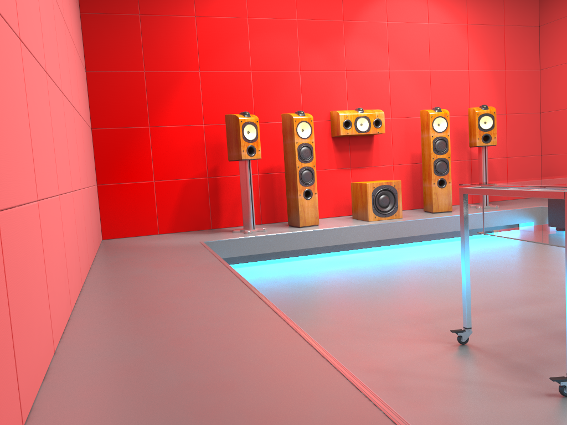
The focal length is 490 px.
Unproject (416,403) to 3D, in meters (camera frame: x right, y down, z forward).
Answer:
(0.44, 0.63, 1.63)

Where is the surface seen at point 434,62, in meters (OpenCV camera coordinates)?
(1.64, -1.64, 5.35)

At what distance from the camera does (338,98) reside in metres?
5.05

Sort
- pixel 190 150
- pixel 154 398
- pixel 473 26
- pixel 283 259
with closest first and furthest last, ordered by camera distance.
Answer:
pixel 154 398 < pixel 283 259 < pixel 190 150 < pixel 473 26

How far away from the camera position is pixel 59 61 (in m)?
2.47

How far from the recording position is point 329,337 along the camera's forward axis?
2306 millimetres

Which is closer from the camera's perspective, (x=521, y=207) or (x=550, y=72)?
(x=521, y=207)

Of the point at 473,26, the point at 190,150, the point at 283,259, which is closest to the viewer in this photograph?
the point at 283,259

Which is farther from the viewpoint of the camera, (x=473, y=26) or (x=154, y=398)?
(x=473, y=26)

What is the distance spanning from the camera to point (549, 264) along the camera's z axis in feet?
11.5

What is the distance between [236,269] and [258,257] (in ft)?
1.14

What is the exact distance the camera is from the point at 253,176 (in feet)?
15.9

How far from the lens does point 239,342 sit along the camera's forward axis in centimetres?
160

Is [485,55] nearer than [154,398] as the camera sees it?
No

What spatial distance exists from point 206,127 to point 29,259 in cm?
345

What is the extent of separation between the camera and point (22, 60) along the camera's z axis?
1.52 m

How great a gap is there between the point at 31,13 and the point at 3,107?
0.73 m

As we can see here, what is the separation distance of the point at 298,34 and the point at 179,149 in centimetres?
166

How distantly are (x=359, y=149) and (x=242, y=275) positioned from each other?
6.95ft

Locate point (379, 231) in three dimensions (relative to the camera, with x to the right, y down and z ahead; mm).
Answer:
(862, 171, 4405)

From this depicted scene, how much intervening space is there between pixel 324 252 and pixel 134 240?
5.53 feet

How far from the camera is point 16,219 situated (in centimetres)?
124

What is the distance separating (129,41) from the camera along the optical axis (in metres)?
4.40
